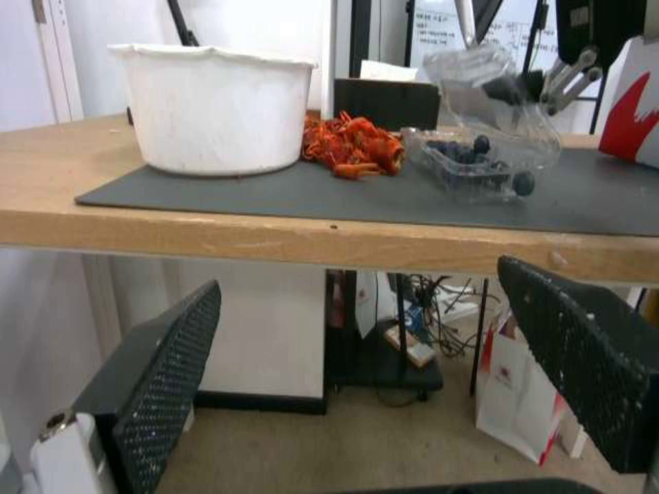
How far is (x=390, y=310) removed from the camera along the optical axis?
1.419 meters

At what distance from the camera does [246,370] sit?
1.123 meters

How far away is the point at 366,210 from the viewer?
28.2 cm

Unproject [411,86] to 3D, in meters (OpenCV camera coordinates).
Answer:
(0.174, -0.258, 0.699)

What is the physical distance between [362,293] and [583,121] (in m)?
2.461

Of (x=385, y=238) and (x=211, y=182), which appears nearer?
(x=385, y=238)

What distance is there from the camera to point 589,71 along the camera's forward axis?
0.847 ft

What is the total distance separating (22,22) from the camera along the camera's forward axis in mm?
648

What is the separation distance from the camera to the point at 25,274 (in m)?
0.690

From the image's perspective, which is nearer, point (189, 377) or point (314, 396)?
point (189, 377)

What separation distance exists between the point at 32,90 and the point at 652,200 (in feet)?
3.349

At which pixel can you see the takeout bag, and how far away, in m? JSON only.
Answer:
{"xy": [628, 117], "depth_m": 0.517}

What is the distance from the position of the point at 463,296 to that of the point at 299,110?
1620 millimetres

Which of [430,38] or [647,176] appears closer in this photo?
[647,176]

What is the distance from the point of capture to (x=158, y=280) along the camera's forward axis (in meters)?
0.993

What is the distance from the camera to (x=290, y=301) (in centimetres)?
104.0

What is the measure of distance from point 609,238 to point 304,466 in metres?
0.953

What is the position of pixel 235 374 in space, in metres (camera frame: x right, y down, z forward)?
(-0.315, 0.319, 1.130)
